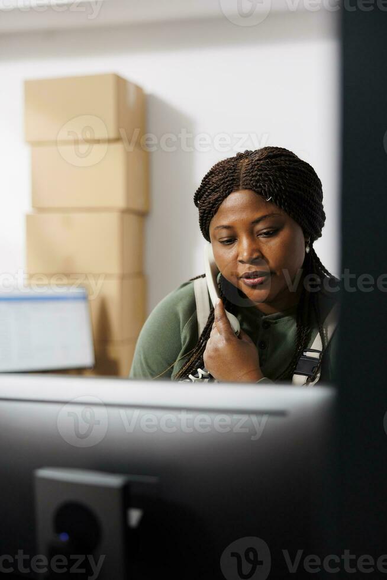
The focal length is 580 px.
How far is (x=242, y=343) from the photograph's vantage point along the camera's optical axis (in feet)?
3.45

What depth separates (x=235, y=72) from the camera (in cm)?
285

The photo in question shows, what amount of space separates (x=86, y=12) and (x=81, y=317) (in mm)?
1458

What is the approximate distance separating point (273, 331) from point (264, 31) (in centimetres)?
215

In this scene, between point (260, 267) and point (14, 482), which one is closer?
point (14, 482)

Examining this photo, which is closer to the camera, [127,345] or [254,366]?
[254,366]

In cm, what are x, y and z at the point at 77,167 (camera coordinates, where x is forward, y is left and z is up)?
(282, 56, 60)

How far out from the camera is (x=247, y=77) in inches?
112

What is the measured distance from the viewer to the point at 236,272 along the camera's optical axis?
1113 mm

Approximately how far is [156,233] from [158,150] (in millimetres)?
430

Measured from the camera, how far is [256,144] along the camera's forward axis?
2.86 metres

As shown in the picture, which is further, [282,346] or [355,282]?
[282,346]

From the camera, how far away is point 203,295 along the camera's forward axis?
1.20 metres

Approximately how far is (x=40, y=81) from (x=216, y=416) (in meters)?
2.70

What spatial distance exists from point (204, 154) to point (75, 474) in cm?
261

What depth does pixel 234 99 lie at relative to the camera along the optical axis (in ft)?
9.37

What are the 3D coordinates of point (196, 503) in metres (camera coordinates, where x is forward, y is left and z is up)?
(0.47, 0.00, -0.17)

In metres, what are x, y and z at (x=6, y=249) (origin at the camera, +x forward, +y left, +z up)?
(3.17, 1.02, 0.22)

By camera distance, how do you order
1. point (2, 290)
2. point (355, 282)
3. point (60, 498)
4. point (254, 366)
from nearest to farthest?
point (355, 282), point (60, 498), point (254, 366), point (2, 290)

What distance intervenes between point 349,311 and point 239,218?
79 centimetres

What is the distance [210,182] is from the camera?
115 centimetres

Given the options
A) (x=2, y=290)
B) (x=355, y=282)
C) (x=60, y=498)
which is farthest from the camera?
(x=2, y=290)

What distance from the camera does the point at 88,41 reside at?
300cm
